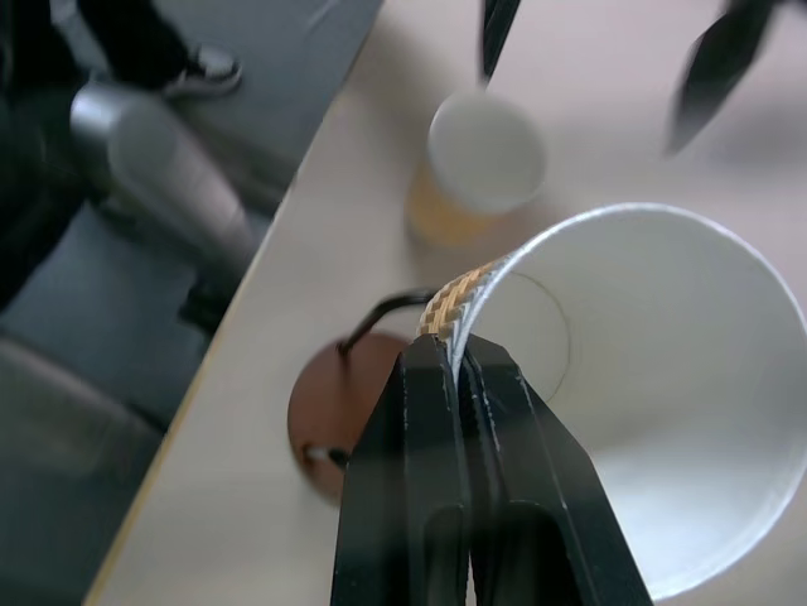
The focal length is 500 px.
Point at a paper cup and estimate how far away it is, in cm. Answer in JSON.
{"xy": [477, 135], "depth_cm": 28.9}
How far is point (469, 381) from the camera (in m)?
0.074
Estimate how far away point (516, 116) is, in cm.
28.8
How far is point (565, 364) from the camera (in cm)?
15.4
